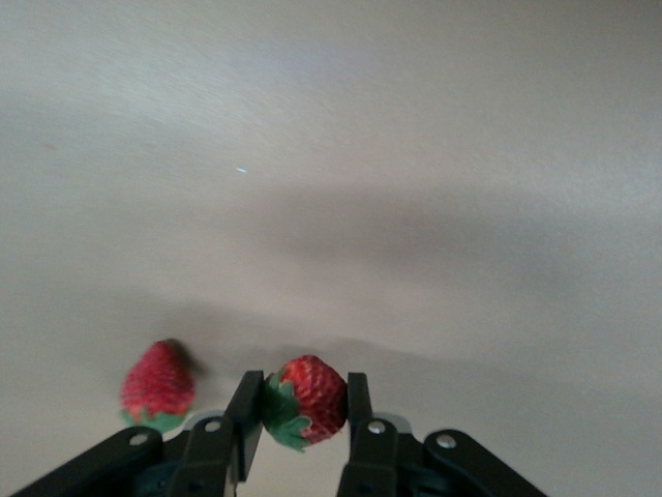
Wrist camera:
From this photo, how wide is the strawberry at (304, 409)?
Answer:
3.1 centimetres
